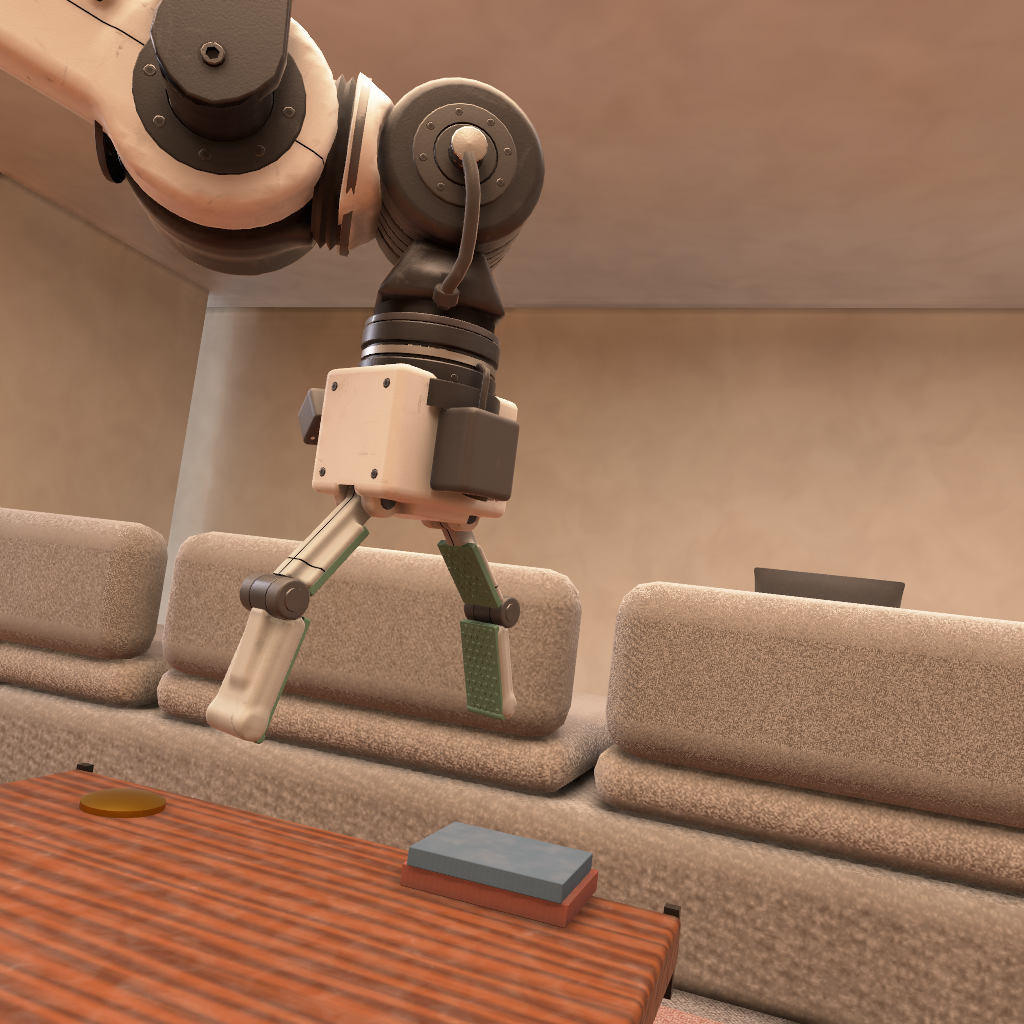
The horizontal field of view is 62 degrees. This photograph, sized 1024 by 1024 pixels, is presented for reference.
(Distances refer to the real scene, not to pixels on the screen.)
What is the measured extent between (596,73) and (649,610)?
2.645m

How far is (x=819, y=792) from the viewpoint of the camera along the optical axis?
2.096 meters

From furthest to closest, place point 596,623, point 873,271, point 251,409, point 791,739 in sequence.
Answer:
point 251,409, point 596,623, point 873,271, point 791,739

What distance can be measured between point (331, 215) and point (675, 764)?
2.082 m

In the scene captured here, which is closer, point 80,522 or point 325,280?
point 80,522

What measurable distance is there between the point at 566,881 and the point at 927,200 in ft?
14.325

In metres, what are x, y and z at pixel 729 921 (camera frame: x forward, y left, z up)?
(2.052, -0.529, -0.995)

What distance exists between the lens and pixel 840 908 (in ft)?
6.485

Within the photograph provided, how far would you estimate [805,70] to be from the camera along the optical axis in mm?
3518

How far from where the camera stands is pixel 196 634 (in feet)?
8.764

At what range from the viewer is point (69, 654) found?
2.925m

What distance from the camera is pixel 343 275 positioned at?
6.628 metres

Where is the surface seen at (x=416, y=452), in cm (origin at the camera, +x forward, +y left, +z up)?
(35.1, 4.0, 2.5)

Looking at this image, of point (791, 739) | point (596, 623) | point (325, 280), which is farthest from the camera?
point (325, 280)

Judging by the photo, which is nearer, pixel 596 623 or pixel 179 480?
pixel 596 623

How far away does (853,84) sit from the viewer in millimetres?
3569

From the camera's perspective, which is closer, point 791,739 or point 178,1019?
point 178,1019

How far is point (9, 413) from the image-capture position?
5713mm

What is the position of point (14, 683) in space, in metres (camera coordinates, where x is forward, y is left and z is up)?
(3.016, 1.778, -0.613)

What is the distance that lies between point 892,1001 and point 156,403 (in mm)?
6619

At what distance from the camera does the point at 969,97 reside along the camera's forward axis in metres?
3.560

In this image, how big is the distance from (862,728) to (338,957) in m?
1.410

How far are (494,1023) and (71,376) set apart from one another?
20.647 ft
